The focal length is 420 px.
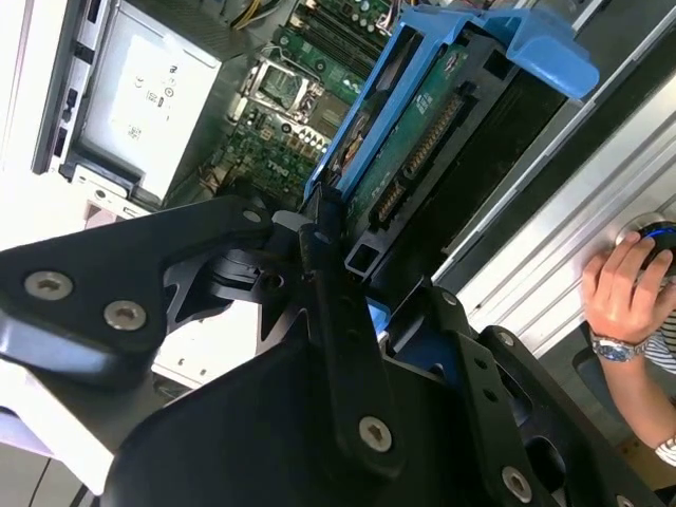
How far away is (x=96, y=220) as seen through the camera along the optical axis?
0.553 m

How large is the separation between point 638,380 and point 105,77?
73.8cm

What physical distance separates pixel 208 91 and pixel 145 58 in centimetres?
4.9

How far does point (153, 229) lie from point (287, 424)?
0.168 feet

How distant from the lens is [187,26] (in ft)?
1.046

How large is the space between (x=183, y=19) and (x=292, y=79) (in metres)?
0.130

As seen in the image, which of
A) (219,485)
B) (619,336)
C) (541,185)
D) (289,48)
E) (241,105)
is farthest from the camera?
(619,336)

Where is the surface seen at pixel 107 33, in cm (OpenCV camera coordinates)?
(-16.2, -15.3, 29.2)

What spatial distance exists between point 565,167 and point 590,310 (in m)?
0.322

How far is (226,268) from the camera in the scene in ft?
0.357

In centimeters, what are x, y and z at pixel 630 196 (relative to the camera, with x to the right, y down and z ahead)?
(34.9, -6.3, 49.2)

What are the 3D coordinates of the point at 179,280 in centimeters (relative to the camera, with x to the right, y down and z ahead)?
(-3.6, 0.7, 9.5)

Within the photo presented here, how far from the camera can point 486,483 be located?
2.67 inches

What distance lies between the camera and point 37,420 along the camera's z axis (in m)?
0.067

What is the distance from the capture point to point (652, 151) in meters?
0.463

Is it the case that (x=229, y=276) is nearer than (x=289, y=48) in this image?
Yes

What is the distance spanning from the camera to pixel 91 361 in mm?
64

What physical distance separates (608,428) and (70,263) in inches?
97.56

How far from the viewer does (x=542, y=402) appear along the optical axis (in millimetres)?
103

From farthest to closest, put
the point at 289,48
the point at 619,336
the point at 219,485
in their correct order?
the point at 619,336, the point at 289,48, the point at 219,485

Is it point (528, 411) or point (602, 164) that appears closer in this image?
point (528, 411)

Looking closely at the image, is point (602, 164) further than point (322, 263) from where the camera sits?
Yes

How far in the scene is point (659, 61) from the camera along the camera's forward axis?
0.870 ft
